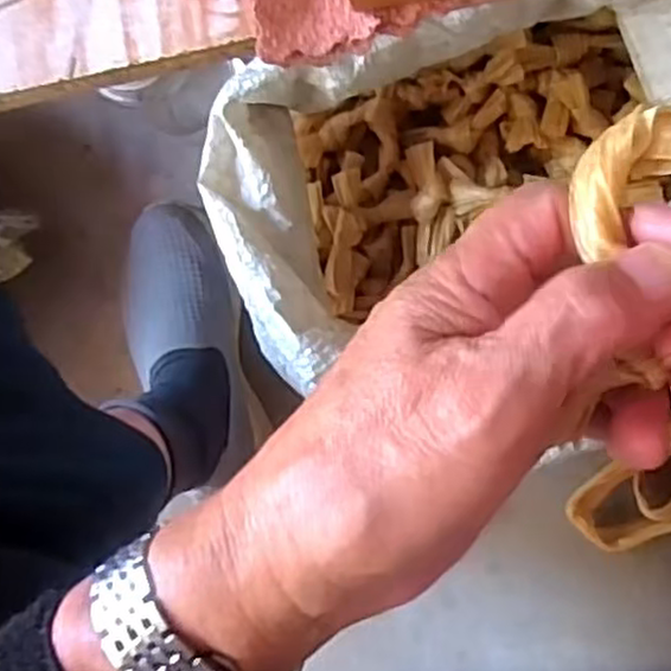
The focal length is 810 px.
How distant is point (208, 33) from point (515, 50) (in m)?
0.30

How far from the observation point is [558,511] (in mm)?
667

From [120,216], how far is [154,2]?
0.55 m

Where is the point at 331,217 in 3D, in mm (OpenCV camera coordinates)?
(-2, -78, 529)

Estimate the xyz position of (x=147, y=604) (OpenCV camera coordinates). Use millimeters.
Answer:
(-45, 65, 211)

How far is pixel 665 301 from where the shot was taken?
195 mm

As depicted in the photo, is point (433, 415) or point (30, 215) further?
point (30, 215)

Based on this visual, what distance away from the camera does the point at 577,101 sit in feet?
1.58

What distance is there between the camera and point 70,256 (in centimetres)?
76.4

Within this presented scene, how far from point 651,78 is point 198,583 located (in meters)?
0.36

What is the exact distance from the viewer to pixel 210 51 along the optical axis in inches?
9.46

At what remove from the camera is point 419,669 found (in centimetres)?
71.2

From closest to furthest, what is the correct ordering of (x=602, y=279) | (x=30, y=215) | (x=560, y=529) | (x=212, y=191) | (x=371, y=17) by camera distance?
(x=602, y=279), (x=371, y=17), (x=212, y=191), (x=560, y=529), (x=30, y=215)

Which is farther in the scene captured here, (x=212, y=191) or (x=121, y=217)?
(x=121, y=217)

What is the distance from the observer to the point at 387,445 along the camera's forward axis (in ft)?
0.64

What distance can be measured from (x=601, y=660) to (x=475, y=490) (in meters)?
0.56

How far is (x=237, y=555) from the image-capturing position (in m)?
0.21

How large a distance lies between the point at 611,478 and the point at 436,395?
0.49 m

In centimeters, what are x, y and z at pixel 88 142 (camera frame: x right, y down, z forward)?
(-22.9, -18.1, 76.6)

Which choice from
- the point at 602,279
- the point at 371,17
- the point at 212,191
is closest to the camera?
the point at 602,279

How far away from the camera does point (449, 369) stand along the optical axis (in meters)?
0.19

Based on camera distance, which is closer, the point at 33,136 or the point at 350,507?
the point at 350,507
